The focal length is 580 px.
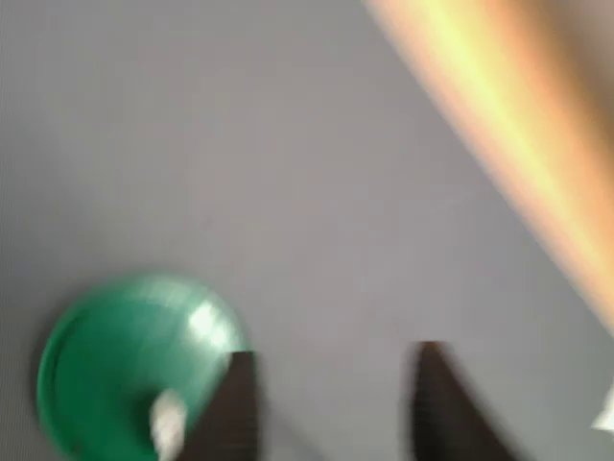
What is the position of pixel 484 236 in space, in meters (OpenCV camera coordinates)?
(0.098, 0.004, 0.324)

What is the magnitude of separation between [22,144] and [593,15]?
30.6 centimetres

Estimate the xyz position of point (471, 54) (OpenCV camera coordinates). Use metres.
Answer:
(0.091, -0.098, 0.326)

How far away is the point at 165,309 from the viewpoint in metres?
0.267

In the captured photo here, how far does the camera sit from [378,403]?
0.998 feet

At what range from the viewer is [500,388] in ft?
1.074

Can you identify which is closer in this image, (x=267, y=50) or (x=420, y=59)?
(x=267, y=50)

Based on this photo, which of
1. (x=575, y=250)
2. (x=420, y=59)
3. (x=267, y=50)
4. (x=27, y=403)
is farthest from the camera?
(x=575, y=250)

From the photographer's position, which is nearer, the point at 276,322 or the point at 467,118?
the point at 276,322

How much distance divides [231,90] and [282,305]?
10.7 centimetres

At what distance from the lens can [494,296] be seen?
326mm

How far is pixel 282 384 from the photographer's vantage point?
0.288 metres

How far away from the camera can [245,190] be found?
0.281 metres

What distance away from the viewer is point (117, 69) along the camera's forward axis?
0.857 ft

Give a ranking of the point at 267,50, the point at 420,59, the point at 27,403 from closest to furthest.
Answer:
the point at 27,403 < the point at 267,50 < the point at 420,59

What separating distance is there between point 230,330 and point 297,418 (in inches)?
2.23

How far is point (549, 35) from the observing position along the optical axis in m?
0.344

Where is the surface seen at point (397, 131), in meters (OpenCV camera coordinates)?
(0.047, -0.052, 0.306)

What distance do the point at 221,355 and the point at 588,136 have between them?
252mm

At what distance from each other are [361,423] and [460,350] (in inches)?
2.65

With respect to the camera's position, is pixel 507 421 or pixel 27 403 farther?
pixel 507 421

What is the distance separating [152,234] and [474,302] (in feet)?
0.577

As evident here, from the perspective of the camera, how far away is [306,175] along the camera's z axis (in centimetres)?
29.0
